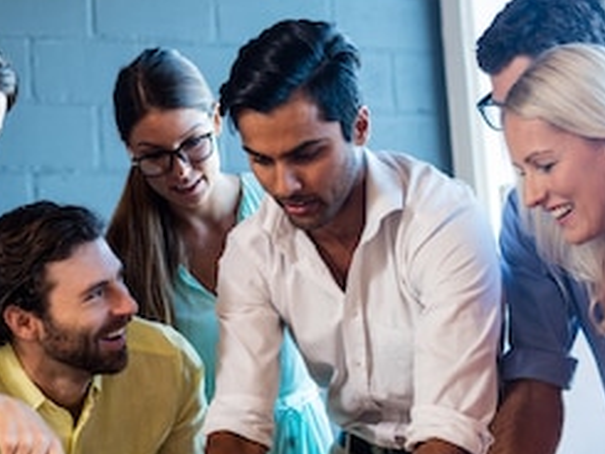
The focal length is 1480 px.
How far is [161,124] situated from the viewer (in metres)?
2.45

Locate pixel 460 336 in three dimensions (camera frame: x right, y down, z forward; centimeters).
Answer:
(21, 15, 202)

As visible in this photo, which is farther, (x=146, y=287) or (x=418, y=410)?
(x=146, y=287)

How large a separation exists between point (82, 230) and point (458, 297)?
1.93 feet

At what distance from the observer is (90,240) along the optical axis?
7.41ft

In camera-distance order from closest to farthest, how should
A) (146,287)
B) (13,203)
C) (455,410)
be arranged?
(455,410) < (146,287) < (13,203)

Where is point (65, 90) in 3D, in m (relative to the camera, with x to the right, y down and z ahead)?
(-0.52, -0.30, 3.20)

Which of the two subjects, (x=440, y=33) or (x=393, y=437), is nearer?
(x=393, y=437)

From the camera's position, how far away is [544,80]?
71.4 inches

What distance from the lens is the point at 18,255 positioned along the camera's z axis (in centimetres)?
220

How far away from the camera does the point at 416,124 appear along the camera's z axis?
3585mm

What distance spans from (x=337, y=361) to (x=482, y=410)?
286mm

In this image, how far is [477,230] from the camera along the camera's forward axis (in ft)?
6.99

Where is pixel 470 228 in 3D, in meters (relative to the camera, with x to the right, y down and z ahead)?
(0.23, 0.00, 2.12)

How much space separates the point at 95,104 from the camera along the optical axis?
3.22 metres

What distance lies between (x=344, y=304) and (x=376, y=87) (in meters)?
1.46

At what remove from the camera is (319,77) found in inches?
82.1

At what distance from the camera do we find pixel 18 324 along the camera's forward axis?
85.6 inches

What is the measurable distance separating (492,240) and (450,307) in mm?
147

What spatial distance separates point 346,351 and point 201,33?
1367 millimetres

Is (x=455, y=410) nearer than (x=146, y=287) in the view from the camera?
Yes

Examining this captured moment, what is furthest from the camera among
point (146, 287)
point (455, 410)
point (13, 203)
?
point (13, 203)

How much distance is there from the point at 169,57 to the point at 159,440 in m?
0.66
